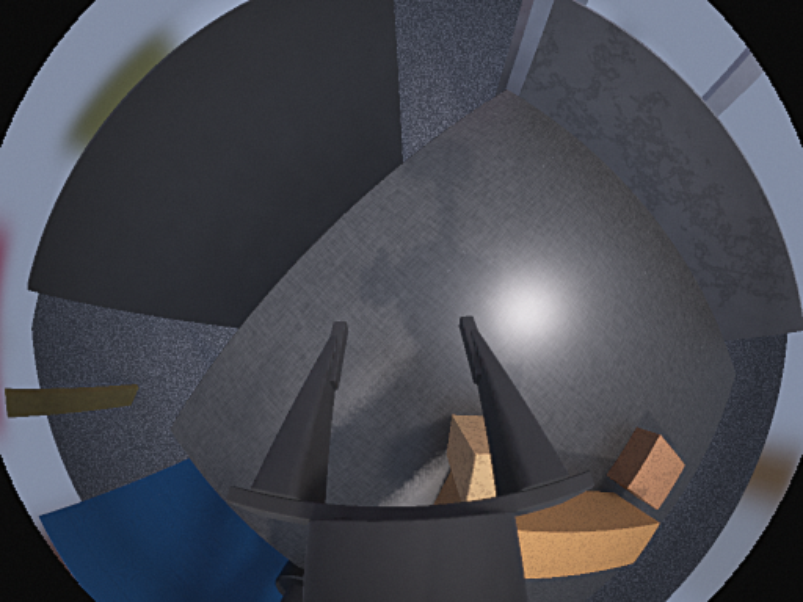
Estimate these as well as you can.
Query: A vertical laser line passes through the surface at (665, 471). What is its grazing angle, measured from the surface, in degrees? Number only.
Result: 90
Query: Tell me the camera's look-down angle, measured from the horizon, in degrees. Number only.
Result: 81
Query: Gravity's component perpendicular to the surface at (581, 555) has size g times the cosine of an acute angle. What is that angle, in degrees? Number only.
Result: 0
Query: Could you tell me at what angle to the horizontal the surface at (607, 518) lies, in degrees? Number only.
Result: 90
